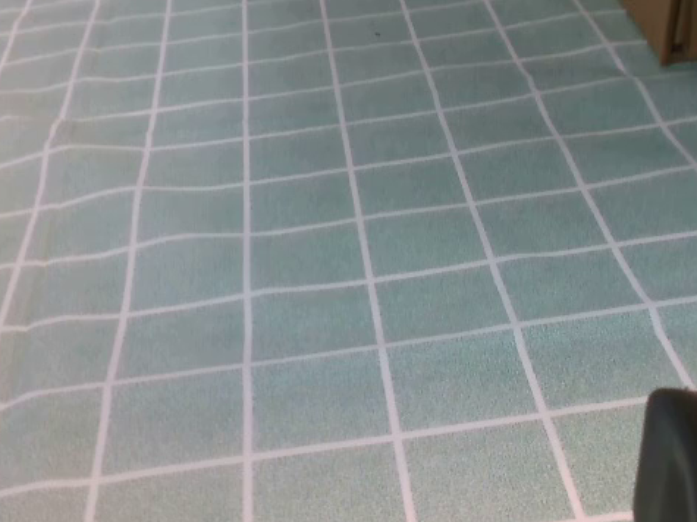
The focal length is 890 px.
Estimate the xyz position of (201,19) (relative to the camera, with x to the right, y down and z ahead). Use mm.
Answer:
(-90, -148, 550)

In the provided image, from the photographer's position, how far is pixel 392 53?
492 millimetres

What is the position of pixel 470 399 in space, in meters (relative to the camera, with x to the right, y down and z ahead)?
(0.041, 0.046, 0.296)

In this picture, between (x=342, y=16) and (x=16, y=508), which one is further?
(x=342, y=16)

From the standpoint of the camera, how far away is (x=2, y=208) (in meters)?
0.412

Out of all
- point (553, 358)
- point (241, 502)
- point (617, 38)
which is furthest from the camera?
point (617, 38)

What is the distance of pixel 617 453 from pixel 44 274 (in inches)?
9.29

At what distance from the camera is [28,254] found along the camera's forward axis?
38.3 cm

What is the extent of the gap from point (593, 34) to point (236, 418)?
30.8cm

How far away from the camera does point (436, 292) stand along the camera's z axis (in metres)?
0.338

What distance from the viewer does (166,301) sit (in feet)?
1.149

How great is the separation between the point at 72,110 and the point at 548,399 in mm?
308

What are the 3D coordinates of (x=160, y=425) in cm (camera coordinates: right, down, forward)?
(-6.3, 5.6, 30.1)

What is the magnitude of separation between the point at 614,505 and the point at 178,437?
0.140 meters

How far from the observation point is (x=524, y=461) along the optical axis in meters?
0.275

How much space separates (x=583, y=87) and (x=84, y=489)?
0.302m

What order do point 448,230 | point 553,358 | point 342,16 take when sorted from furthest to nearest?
point 342,16 > point 448,230 > point 553,358

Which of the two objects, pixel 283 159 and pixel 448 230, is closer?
pixel 448 230

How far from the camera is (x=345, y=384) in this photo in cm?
30.7

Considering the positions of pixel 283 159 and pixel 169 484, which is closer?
pixel 169 484

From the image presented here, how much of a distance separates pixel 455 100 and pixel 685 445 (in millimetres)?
363

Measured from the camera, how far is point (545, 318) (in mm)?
321

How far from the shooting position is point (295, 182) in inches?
15.95
